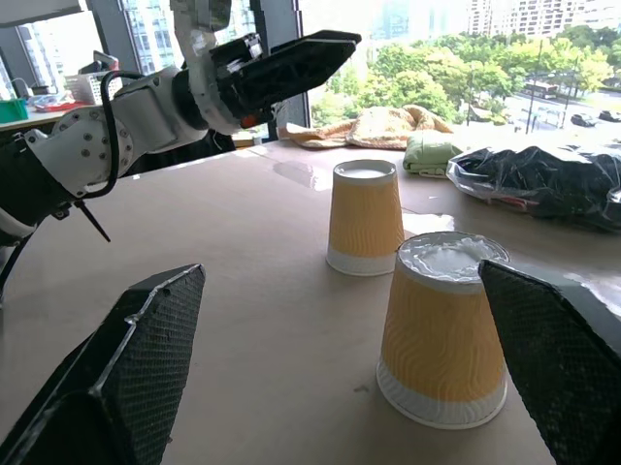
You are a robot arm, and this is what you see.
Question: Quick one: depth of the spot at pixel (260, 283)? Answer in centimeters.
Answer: Maybe 33.2cm.

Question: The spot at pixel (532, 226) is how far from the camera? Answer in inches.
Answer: Approximately 14.8in.

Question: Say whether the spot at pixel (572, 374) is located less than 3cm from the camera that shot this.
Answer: nope

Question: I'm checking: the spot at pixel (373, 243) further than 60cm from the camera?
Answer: nope

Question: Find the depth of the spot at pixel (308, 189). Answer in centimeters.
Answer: It's 53.3cm away.

